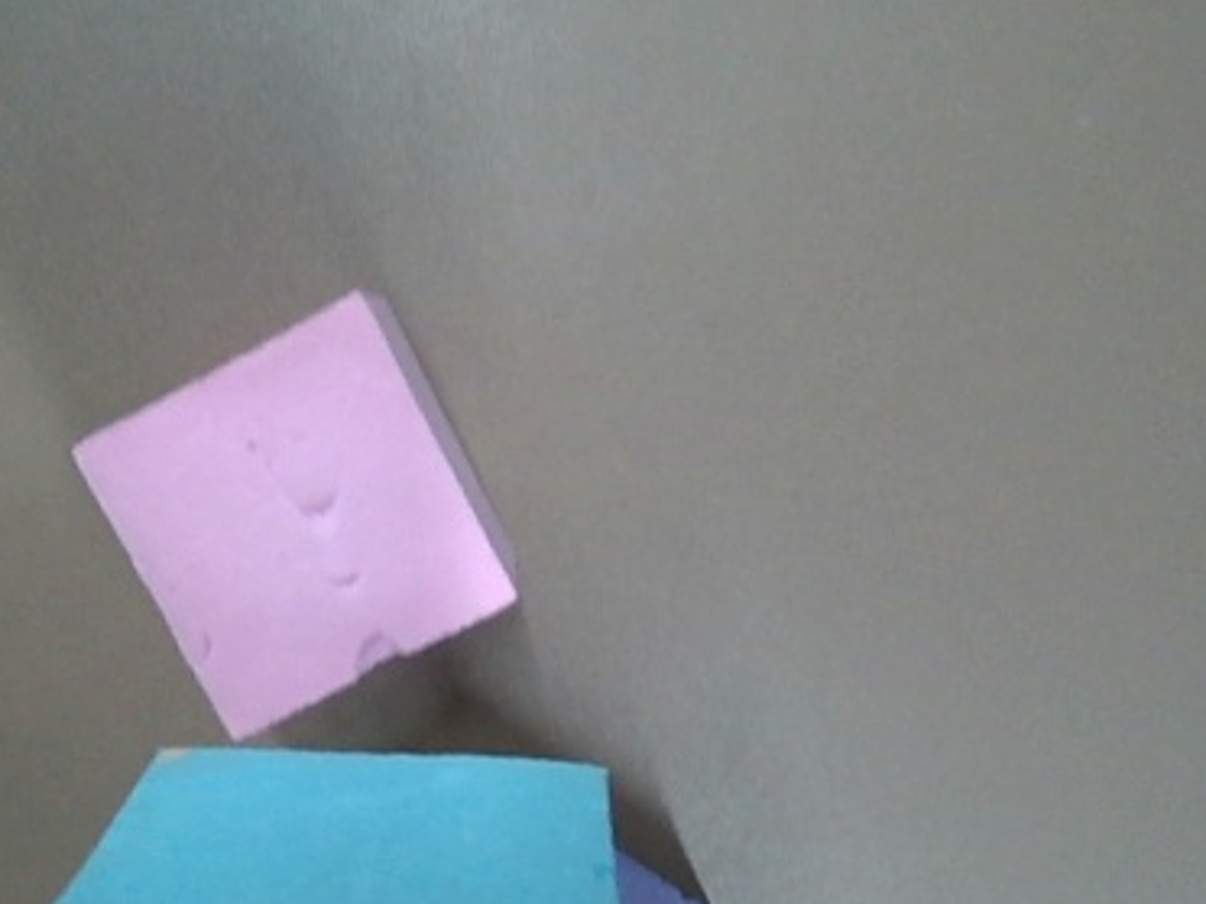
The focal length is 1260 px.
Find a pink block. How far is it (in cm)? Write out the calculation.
Location: (299, 513)
Edges: (222, 368), (382, 661)
Apparent size = sqrt((382 - 222)^2 + (661 - 368)^2) = 334 px
Physical size ≈ 6.0 cm
Depth = focal length * physical size / apparent size = 1260 * 6.0 / 334 = 22.6 cm
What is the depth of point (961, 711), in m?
0.292
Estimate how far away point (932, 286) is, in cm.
27.3
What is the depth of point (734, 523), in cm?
28.5
